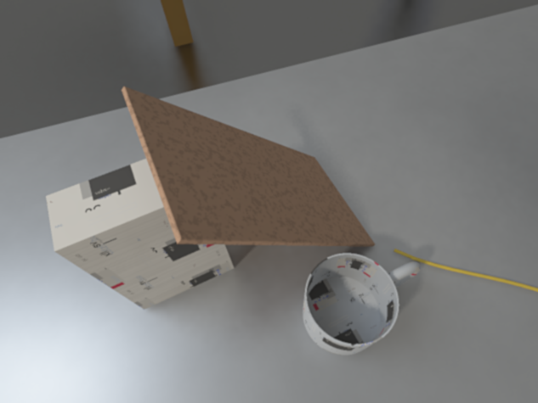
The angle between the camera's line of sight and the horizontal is 59°.
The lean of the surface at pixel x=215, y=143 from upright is 43°.
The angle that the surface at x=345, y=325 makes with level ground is 0°.
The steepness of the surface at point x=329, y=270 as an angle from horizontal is 89°.
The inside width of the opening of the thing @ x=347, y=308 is 0.073 m.
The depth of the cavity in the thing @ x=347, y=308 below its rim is 0.057 m.
